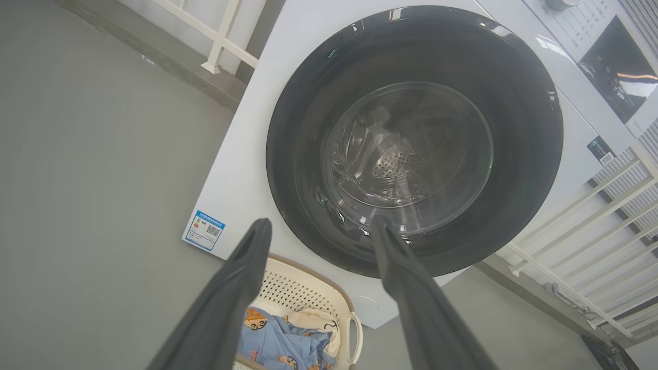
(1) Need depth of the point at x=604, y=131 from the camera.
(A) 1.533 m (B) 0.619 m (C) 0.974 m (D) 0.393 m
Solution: D
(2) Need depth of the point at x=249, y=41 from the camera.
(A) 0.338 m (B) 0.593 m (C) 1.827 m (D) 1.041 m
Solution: D
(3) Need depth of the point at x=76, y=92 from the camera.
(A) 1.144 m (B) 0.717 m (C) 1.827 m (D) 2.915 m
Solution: B
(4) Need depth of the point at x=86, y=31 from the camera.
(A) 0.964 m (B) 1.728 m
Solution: A
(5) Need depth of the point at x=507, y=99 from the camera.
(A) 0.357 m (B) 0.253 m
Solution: A
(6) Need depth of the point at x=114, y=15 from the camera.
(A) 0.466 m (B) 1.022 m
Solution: B
